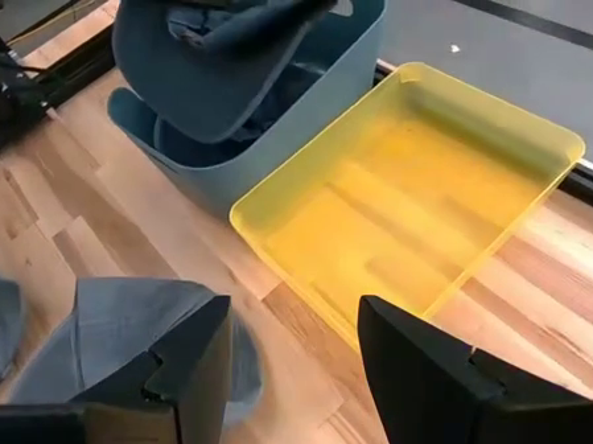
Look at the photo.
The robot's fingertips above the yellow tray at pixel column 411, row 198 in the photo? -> no
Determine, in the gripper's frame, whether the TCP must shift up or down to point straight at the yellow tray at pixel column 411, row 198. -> down
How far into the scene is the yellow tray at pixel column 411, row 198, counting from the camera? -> about 430 mm
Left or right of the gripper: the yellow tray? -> right
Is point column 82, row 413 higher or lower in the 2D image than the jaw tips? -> lower
